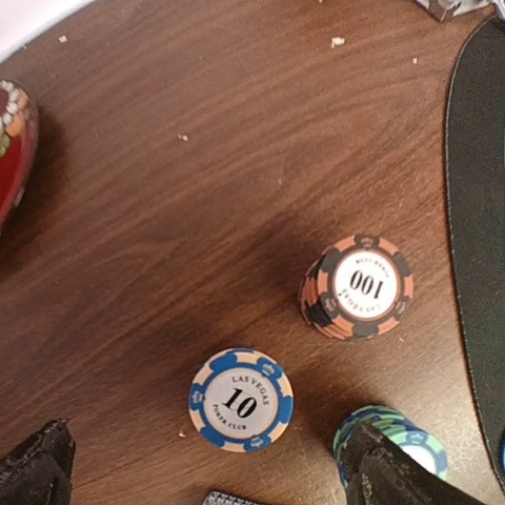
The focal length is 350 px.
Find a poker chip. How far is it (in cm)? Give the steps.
Pixel: (240, 405)
Edge pixels: (189, 400), (293, 400)
Size in pixels = 293 - 189 = 104 px
Physical size ≈ 3.9 cm
Depth = focal length · physical size / size in pixels = 350 · 3.9 / 104 = 13.1 cm
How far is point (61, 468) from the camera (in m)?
0.086
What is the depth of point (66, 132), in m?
0.215
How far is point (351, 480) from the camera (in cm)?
8.4
